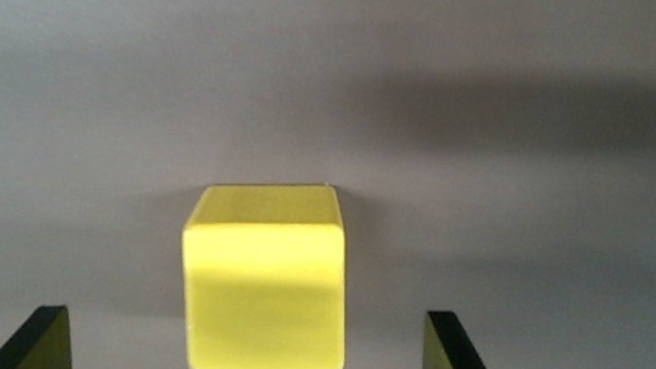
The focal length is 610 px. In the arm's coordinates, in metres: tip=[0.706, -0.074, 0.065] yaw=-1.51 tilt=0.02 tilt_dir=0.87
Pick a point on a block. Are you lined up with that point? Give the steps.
Block: at (265, 279)
Where the gripper would land: (256, 298)
Gap right in the picture: about 0.002 m
Gap up in the picture: about 0.006 m
Picture right, in the arm's axes = (cos(yaw), sin(yaw)) = (cos(-1.51), sin(-1.51)) = (0.061, -0.998)
Picture up, in the arm's axes = (-sin(yaw), cos(yaw)) = (0.998, 0.061)
Move = gap right * picture right + gap up * picture up = 0.002 * (0.061, -0.998) + 0.006 * (0.998, 0.061) = (0.006, -0.002) m
Target = tip + move = (0.706, -0.074) + (0.006, -0.002) = (0.712, -0.076) m
Length of the move = sqrt(0.006^2 + (-0.002)^2) = 0.006 m
Lined up (within 0.02 m)? 0.006 < 0.02, so yes
